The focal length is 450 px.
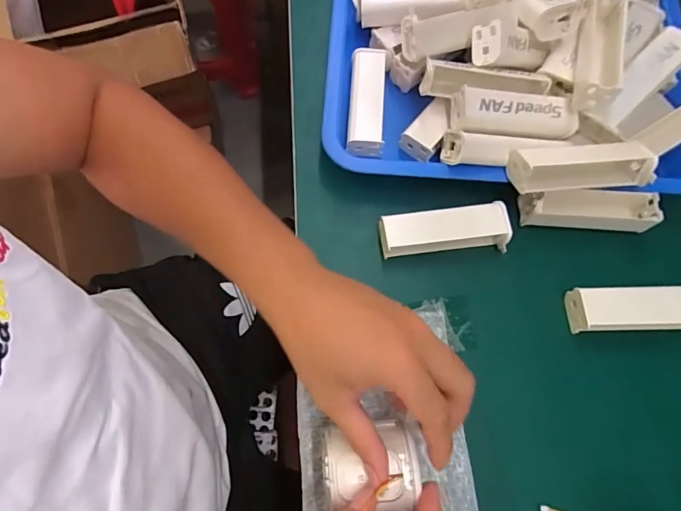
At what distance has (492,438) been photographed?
39.7 cm

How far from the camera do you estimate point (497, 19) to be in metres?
0.379

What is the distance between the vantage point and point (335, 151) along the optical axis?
395 millimetres

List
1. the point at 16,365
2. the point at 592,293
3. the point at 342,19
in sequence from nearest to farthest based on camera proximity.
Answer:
the point at 16,365, the point at 592,293, the point at 342,19

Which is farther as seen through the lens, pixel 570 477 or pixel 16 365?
pixel 570 477

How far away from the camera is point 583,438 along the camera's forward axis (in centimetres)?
37.7

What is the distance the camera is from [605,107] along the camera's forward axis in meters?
0.371

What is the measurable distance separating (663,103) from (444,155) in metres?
0.216

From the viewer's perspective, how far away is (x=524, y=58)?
15.86 inches

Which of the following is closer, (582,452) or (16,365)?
(16,365)

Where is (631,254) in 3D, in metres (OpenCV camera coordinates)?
(0.237, -0.001, 0.388)

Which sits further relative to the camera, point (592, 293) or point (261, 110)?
point (261, 110)

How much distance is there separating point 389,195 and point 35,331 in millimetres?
294

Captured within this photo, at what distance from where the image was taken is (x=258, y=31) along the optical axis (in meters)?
1.113

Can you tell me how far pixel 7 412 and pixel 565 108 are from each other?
0.437 meters

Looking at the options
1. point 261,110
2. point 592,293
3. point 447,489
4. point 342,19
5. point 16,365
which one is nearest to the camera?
point 16,365

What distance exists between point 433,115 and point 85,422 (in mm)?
358

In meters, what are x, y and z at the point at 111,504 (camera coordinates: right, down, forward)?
(-0.144, 0.156, 0.279)

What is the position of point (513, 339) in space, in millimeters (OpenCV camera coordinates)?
(147, 72, 401)

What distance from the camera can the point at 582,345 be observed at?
385 mm

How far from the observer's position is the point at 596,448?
37.2 cm

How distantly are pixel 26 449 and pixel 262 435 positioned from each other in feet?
1.390

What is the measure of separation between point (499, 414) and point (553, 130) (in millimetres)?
245
